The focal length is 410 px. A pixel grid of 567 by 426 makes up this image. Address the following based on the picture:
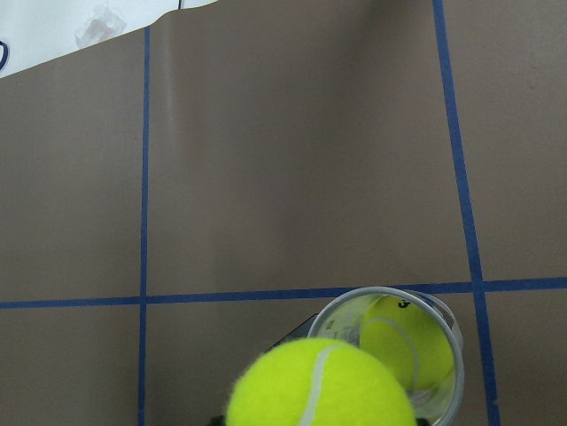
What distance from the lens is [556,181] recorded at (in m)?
0.377

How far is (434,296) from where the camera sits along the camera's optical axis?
40.2 centimetres

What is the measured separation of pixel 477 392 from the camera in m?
0.377

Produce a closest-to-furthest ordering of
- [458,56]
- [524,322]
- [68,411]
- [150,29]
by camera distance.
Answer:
1. [524,322]
2. [458,56]
3. [68,411]
4. [150,29]

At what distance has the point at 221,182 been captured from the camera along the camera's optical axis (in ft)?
1.708

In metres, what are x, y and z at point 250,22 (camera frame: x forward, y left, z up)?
(0.537, 0.044, 0.248)

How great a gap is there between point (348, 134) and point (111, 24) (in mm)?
586

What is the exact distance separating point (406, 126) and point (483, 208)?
11.6 centimetres

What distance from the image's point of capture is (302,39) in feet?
1.652

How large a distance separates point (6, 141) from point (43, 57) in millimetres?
251

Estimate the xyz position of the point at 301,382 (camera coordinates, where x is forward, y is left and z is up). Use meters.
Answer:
(0.139, -0.006, -0.058)

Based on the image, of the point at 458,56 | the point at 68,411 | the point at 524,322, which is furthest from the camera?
the point at 68,411

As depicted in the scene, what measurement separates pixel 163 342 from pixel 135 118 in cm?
31.5

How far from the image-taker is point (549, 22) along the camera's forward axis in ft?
1.308

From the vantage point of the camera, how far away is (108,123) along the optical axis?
2.010ft

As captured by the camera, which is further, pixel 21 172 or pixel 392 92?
pixel 21 172

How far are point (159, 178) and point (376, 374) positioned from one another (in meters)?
0.470

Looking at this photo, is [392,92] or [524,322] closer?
[524,322]

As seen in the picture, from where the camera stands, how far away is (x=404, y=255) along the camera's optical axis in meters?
0.421

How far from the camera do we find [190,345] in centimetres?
50.3

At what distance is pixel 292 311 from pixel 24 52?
0.844m

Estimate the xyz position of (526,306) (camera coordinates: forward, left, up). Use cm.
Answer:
(37.2, -22.2, -8.7)

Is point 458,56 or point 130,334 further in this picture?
point 130,334
